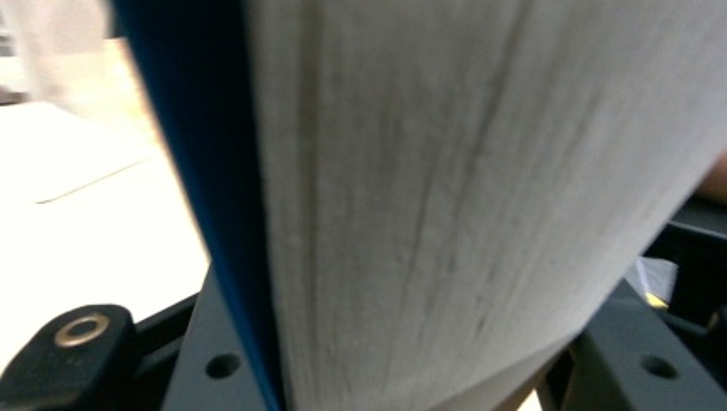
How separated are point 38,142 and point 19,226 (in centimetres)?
10.0

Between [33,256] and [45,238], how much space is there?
0.045ft

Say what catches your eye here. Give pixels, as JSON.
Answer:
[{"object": "page block", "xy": [480, 197]}]

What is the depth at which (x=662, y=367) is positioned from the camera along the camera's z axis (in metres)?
0.057

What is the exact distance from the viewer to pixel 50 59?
1.006ft

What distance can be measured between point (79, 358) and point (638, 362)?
86 mm

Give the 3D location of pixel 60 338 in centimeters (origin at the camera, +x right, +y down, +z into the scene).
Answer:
(-5.0, 2.2, 6.1)

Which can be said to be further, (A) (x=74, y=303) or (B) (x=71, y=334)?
(A) (x=74, y=303)

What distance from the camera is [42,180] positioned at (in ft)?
0.826

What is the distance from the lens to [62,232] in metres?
0.222

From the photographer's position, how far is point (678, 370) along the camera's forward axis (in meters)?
0.055

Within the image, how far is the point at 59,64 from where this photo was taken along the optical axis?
1.016 feet

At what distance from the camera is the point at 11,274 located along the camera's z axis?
19.3cm

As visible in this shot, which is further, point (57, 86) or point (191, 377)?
point (57, 86)

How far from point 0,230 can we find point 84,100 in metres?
0.159

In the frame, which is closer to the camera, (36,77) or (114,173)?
(114,173)

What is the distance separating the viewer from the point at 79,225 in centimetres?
22.9

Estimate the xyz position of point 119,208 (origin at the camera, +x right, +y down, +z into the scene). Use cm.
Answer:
(-16.4, 0.1, 24.7)
